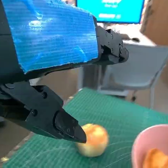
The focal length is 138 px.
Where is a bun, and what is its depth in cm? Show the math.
Location: (92, 140)
Edges: (87, 156), (98, 124)
Span in pixels = √((98 − 87)² + (156 − 124)²) = 34 px
Actual span ≈ 7.4 cm
Distance from the camera = focal length × actual span ÷ span in pixels = 138 × 7.4 ÷ 34 = 30.0 cm
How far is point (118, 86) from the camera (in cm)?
115.2
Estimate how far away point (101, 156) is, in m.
0.32
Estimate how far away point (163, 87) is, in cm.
200.2
